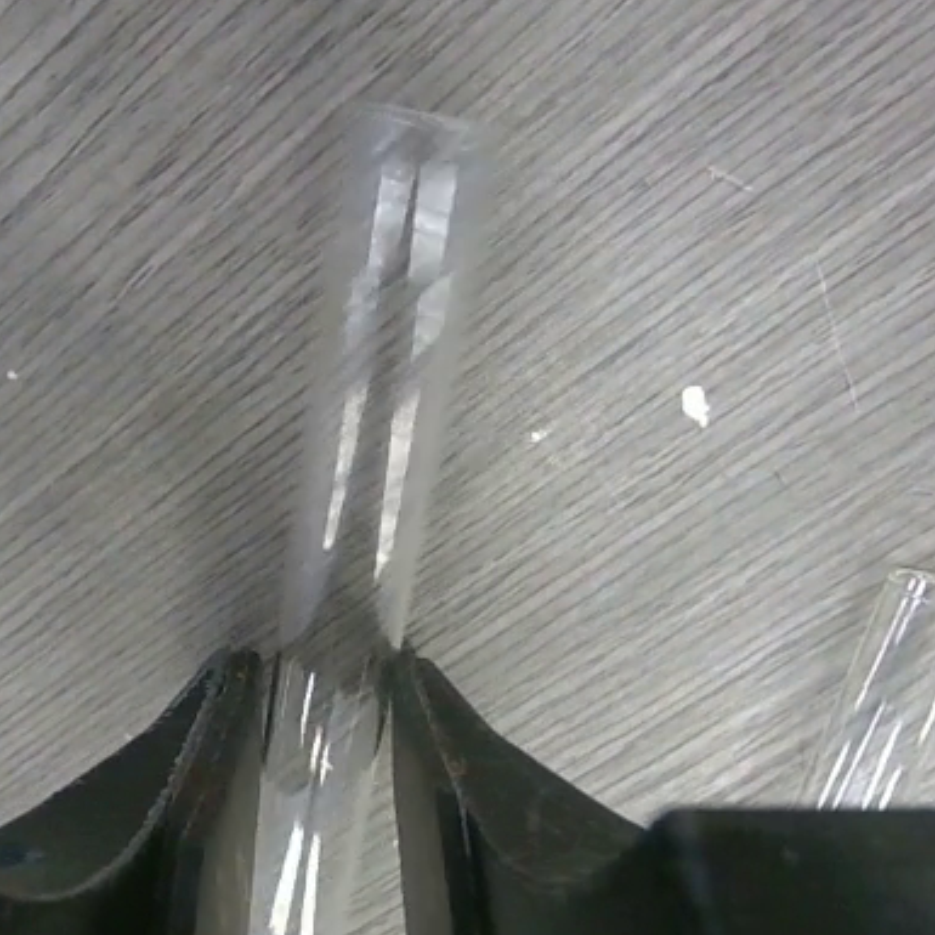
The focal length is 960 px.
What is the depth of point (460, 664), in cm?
15.1
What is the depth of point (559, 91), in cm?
11.8
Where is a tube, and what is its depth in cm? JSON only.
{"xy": [404, 256], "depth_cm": 12.5}
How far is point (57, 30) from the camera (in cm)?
11.6
